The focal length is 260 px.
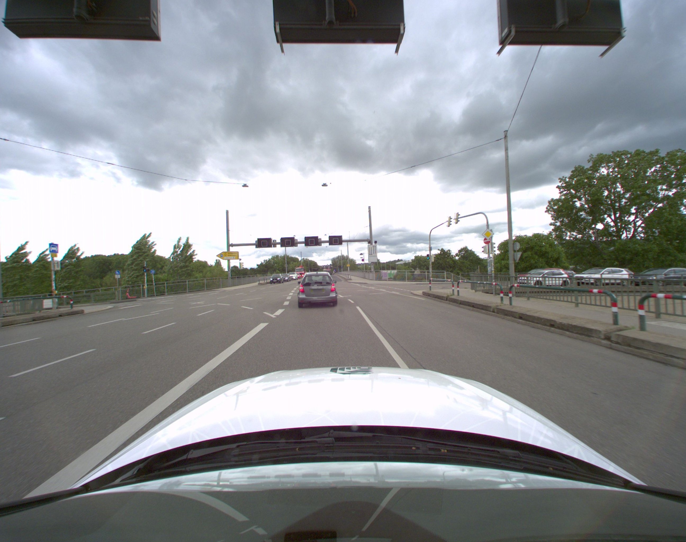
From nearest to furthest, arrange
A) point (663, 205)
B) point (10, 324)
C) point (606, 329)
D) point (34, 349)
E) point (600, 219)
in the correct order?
point (606, 329) → point (34, 349) → point (10, 324) → point (663, 205) → point (600, 219)

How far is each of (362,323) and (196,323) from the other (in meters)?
5.61

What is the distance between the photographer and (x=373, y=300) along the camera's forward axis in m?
13.2

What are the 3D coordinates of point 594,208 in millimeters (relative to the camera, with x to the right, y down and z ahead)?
(35314, -8593, 36822)

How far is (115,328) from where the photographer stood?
8535 mm

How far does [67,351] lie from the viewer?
19.0 ft

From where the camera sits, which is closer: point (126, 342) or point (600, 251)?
point (126, 342)

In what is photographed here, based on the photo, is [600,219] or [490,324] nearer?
[490,324]

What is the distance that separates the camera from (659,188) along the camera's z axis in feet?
105

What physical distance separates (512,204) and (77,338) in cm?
2396

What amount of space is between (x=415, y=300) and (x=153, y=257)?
37528 millimetres

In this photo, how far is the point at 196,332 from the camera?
23.4ft

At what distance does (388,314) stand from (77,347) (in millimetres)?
8344

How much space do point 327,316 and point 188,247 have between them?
2655 centimetres

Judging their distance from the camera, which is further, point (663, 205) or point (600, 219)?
point (600, 219)

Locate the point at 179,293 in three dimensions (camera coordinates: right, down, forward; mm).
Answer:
(-18540, 2562, 28266)

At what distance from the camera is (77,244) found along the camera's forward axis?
2831 centimetres

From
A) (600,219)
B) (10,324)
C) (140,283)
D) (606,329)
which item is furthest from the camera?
(600,219)

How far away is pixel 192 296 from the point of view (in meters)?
23.4

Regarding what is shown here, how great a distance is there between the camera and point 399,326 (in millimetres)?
6884

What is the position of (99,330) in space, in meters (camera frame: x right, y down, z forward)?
(-7.87, 1.92, 8.13)

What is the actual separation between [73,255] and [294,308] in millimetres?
32076

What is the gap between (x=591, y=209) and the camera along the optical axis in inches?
1452
